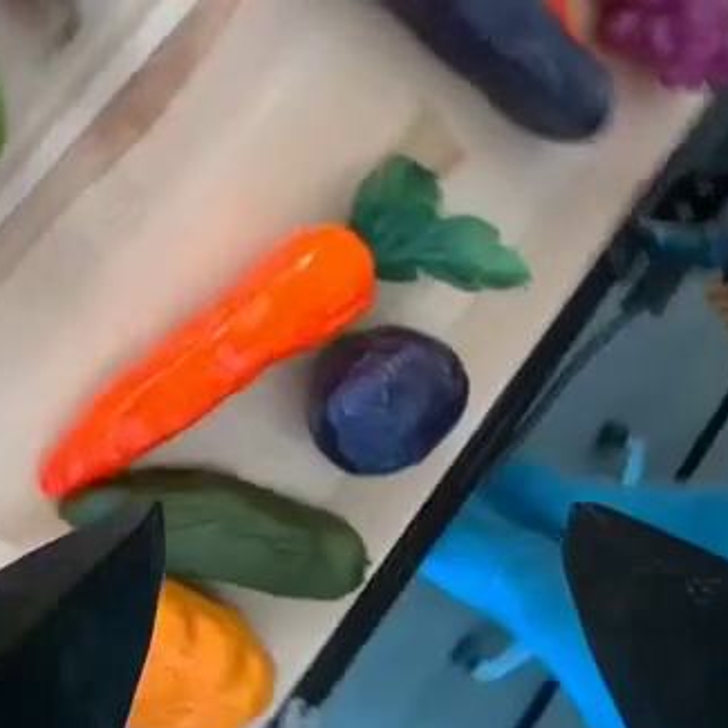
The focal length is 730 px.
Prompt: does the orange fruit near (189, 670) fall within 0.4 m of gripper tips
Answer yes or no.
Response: Yes.

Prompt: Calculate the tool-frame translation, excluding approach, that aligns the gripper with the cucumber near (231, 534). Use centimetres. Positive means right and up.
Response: (-4.2, -8.3)

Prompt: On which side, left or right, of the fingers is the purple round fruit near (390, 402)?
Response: right

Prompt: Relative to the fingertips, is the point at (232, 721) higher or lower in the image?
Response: Lower.

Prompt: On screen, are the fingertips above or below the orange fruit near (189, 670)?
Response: Above.

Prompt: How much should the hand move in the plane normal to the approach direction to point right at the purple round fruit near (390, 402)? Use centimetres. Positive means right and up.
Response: (1.9, -3.8)

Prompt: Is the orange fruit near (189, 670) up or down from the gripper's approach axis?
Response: down

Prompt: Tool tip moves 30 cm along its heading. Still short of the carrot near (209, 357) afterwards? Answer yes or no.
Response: No.

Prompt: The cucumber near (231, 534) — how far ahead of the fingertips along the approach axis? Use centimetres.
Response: 14.6

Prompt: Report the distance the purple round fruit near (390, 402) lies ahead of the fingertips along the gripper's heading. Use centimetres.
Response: 16.8

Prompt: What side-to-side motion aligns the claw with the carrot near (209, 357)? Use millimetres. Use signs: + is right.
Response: -44

